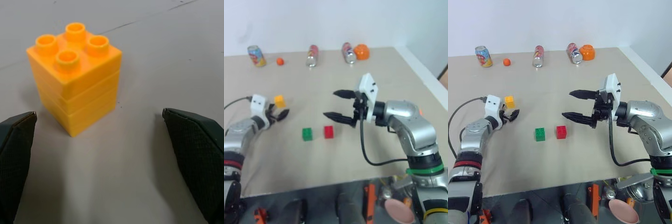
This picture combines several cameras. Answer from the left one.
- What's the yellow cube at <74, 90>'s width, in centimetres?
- The width of the yellow cube at <74, 90> is 4.7 centimetres.
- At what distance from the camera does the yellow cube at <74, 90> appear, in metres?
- The yellow cube at <74, 90> lies at roughly 0.082 metres from the camera.
